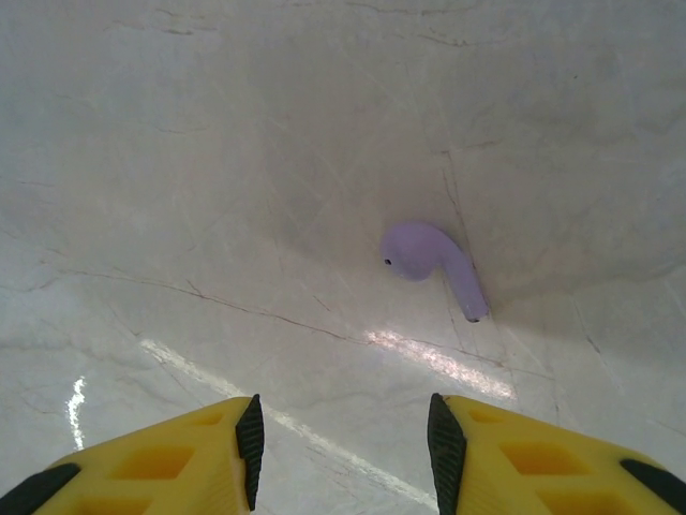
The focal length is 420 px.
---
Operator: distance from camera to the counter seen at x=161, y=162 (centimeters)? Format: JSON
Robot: {"value_cm": 13.2}
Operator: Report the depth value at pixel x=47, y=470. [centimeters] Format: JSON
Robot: {"value_cm": 6.2}
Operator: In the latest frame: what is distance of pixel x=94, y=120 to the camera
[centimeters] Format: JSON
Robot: {"value_cm": 13.6}
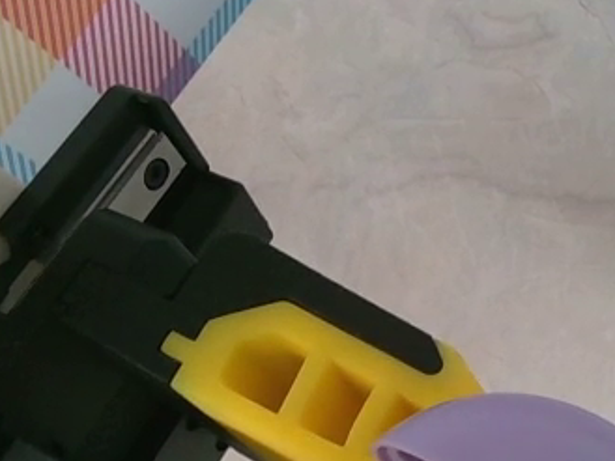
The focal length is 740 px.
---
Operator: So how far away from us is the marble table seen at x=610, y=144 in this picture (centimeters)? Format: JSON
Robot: {"value_cm": 42.6}
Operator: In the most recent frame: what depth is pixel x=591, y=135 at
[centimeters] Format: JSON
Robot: {"value_cm": 43.8}
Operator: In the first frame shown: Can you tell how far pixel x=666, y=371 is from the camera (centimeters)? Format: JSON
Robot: {"value_cm": 10.0}
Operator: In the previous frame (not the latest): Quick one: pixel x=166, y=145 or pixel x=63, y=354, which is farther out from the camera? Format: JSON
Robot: {"value": "pixel x=63, y=354"}
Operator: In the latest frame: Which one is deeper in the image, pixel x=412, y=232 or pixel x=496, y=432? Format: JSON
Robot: {"value": "pixel x=412, y=232"}
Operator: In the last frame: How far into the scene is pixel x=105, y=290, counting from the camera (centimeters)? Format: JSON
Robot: {"value_cm": 11.3}
